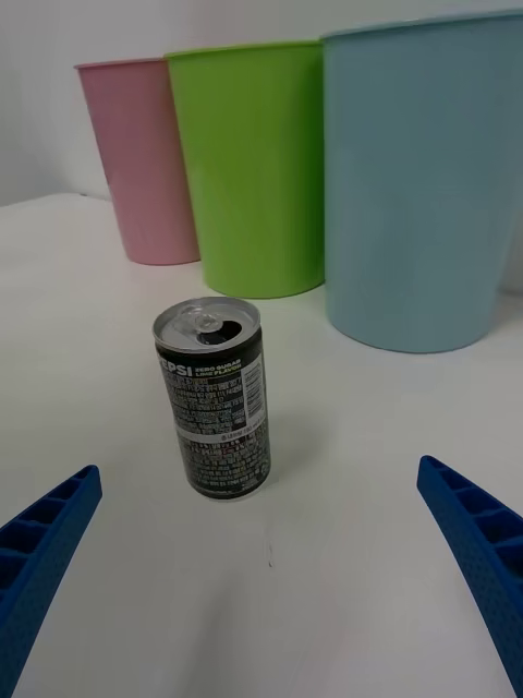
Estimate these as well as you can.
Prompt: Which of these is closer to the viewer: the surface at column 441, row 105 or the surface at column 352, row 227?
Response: surface at column 441, row 105

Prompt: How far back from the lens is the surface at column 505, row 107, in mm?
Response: 254

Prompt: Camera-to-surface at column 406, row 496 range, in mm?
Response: 239

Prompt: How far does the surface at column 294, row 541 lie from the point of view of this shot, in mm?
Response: 221

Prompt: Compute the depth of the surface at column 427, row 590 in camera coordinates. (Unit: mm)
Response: 195

